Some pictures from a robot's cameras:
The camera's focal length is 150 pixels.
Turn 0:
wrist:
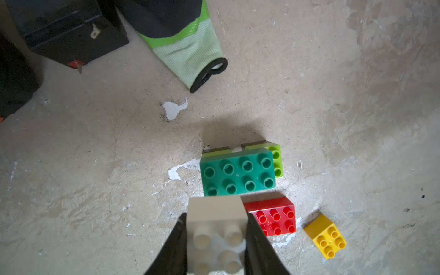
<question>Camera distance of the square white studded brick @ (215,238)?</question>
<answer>About 0.080 m.</answer>
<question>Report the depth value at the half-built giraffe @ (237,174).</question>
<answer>About 0.132 m.</answer>
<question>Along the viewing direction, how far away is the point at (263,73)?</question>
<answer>About 0.185 m.</answer>
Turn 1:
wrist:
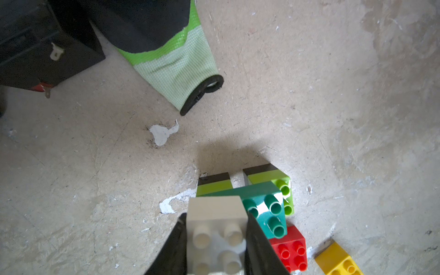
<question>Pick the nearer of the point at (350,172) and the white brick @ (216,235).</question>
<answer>The white brick @ (216,235).</answer>
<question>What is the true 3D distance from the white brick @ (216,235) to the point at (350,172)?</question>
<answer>About 0.176 m.</answer>
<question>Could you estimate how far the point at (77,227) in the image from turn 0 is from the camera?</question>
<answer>About 0.187 m.</answer>
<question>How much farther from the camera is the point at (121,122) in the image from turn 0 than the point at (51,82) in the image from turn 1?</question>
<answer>0.044 m.</answer>
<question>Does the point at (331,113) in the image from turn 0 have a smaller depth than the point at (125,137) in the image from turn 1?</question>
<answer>No.</answer>
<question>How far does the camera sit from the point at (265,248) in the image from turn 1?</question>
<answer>About 0.067 m.</answer>
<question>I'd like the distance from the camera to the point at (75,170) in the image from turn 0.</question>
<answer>About 0.182 m.</answer>
